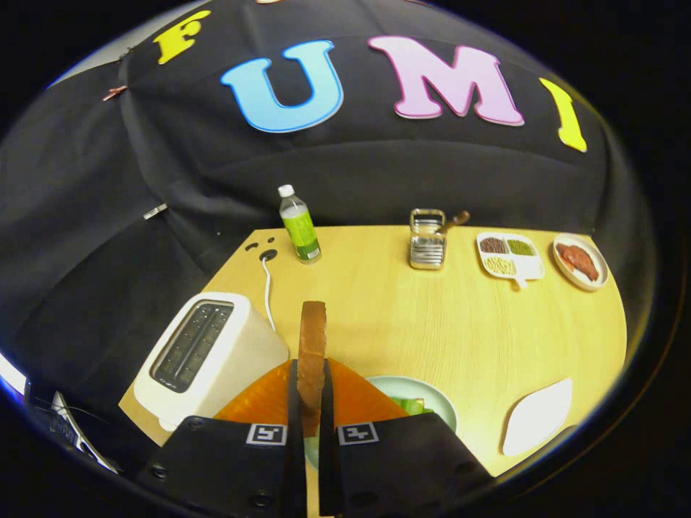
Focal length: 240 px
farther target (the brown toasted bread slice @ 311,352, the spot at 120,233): the spot at 120,233
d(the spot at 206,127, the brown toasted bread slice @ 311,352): 79.8 cm
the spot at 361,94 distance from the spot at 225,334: 62.0 cm
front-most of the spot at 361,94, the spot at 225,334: the spot at 225,334
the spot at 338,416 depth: 7.8 cm
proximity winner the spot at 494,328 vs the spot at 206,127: the spot at 494,328
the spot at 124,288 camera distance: 52.2 cm
